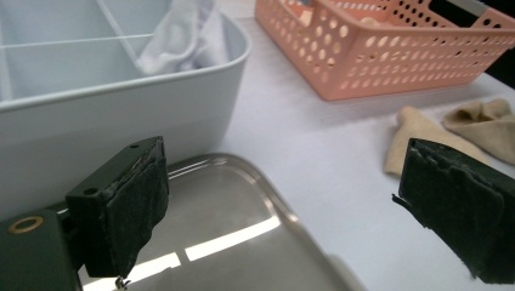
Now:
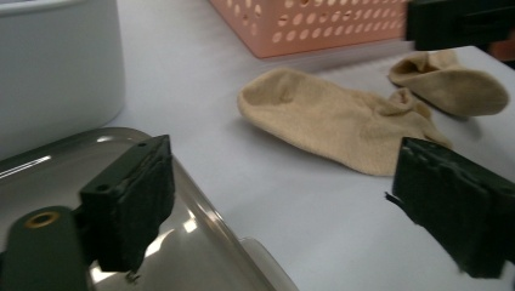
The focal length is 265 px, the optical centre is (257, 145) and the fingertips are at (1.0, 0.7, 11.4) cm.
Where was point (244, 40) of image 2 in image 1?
[313, 85]
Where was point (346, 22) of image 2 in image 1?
[404, 73]
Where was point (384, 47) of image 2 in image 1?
[438, 95]
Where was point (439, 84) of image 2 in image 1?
[494, 133]
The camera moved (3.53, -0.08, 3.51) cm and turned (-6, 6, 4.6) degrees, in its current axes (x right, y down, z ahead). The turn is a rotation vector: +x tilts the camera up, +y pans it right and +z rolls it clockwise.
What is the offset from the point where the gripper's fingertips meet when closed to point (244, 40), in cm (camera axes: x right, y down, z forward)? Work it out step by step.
In image 1: (313, 85)
Lens distortion: small
Without the rotation = (313, 85) rotated by (6, -6, -4.6) degrees = (280, 53)
Shift in x = 280 - 244 = 36 px
Pixels from centre = 280 - 257 = 23 px
Depth = (focal length * move right - pixels from centre * move ahead) / shift = (265 * 3.53 - 23 * 3.51) / 36 = (935.45 - 80.73) / 36 = 854.72 / 36 = 23.7 cm
Right of the camera = (x - centre x) * depth / focal length = (244 - 257) * 23.7 / 265 = -1.2 cm
Down from the camera = (y - centre y) * depth / focal length = (40 - 145) * 23.7 / 265 = -9.4 cm
From the fingertips = (right, down, depth) - fingertips = (-1.2, -9.4, 23.7) - (1.0, 0.7, 11.4) = (-2.2, -10.1, 12.3) cm
Between the fingers? no
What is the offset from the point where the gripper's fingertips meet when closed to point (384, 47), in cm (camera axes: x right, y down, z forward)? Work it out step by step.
In image 1: (438, 95)
Lens distortion: small, but there's too little parallax to triangulate reliably
Depth: about 30.8 cm
Right of the camera: about 14.9 cm
Down from the camera: about -11.5 cm
From the fingertips = (right, down, depth) - fingertips = (14.9, -11.5, 30.8) - (1.0, 0.7, 11.4) = (13.9, -12.2, 19.4) cm
Between the fingers? no
